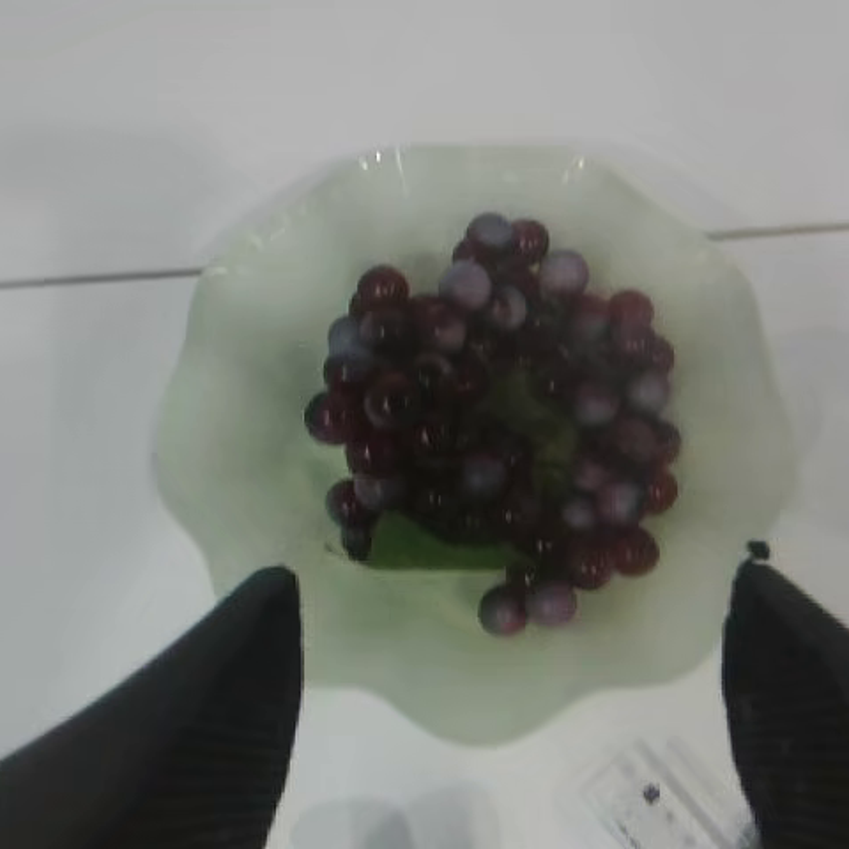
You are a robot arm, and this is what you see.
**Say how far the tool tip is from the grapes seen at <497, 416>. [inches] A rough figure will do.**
8

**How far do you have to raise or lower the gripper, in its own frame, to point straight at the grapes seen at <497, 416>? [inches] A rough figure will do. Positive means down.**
2

